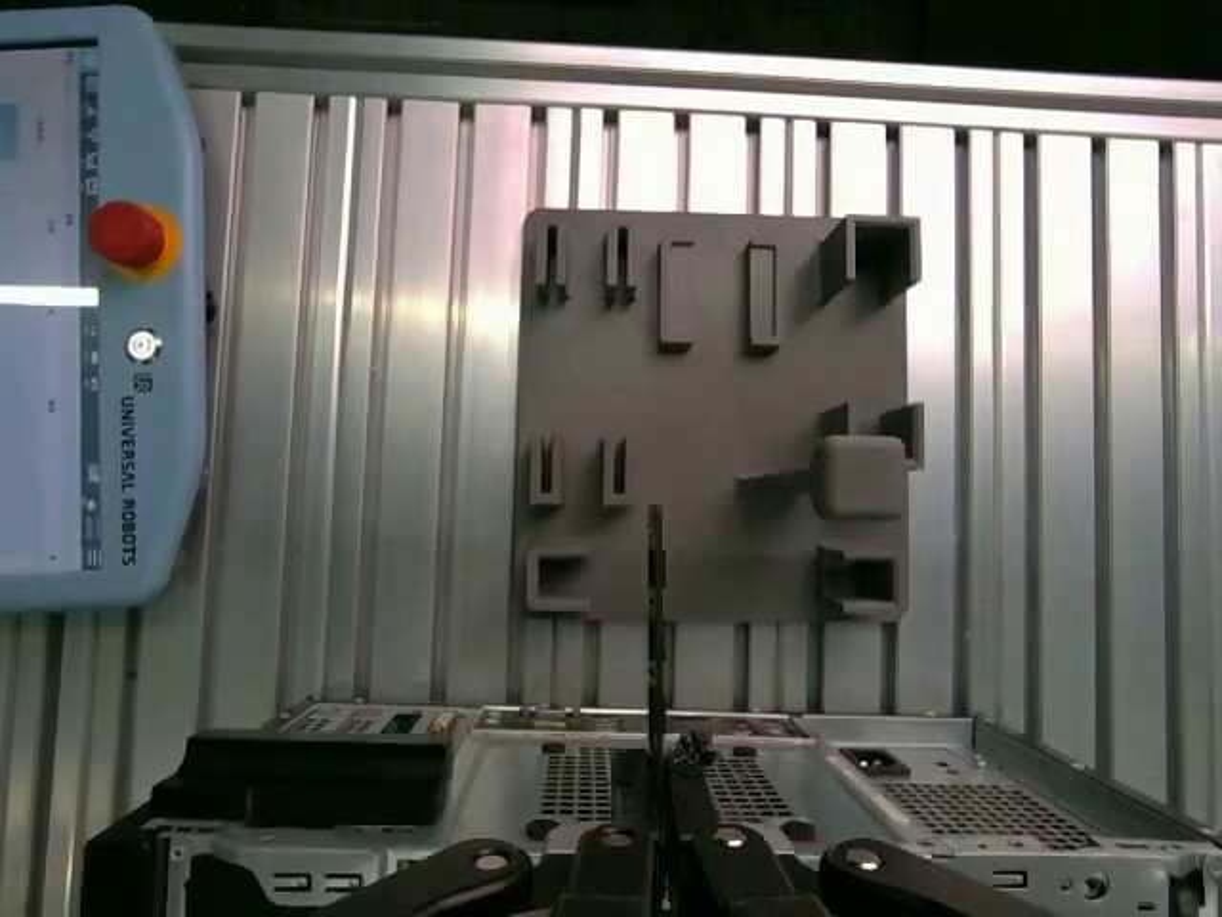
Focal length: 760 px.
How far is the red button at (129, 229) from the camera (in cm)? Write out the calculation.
True size ~ 2.8 cm
Endpoints: (111, 261), (142, 209)
Apparent size = sqrt((142 - 111)**2 + (261 - 209)**2) = 61 px
Depth = focal length * true size / apparent size = 760 * 2.8 / 61 = 34.9 cm
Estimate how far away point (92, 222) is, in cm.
33.7
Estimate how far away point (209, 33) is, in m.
0.407
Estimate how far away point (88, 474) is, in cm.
35.7
